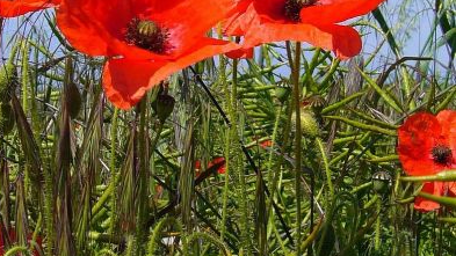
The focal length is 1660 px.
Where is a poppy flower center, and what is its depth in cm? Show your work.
Pixel: (146, 35)
Edge pixels: (127, 27), (167, 44)
Apparent span = sqrt((167 - 127)^2 + (44 - 27)^2) = 43 px
True span: about 1.9 cm
Distance = focal length * true span / apparent span = 1660 * 1.9 / 43 = 73.3 cm
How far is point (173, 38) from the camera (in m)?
0.704
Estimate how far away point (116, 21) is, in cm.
69.5
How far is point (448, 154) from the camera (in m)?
0.912
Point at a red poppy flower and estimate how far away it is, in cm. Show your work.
Pixel: (143, 20)
Edge pixels: (62, 29), (229, 8)
Apparent span = sqrt((229 - 62)^2 + (29 - 8)^2) = 168 px
True span: about 7.0 cm
Distance = focal length * true span / apparent span = 1660 * 7.0 / 168 = 69.2 cm
